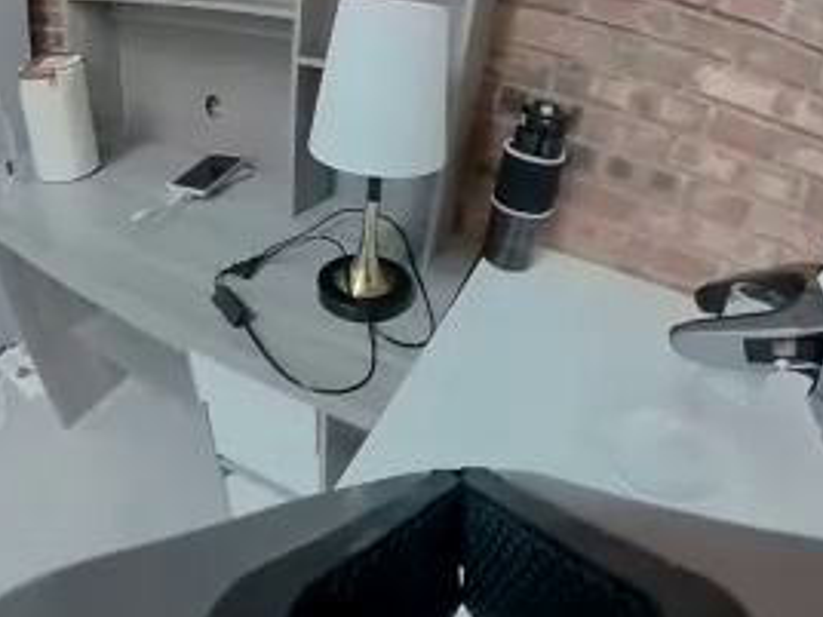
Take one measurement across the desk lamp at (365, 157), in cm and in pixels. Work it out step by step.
Physical span ≈ 13.5 cm
Edge pixels: (310, 146), (433, 171)
Span in the image = sqrt((433 - 310)^2 + (171 - 146)^2) = 126 px
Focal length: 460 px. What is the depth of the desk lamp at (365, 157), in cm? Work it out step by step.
Distance from the camera = focal length * physical span / span in the image = 460 * 13.5 / 126 = 49.3 cm
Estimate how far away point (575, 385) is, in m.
0.535
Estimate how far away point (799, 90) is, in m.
0.569
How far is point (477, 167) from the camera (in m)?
0.793
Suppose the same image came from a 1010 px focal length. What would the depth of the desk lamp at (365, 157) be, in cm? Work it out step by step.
Distance from the camera = focal length * physical span / span in the image = 1010 * 13.5 / 126 = 108.2 cm
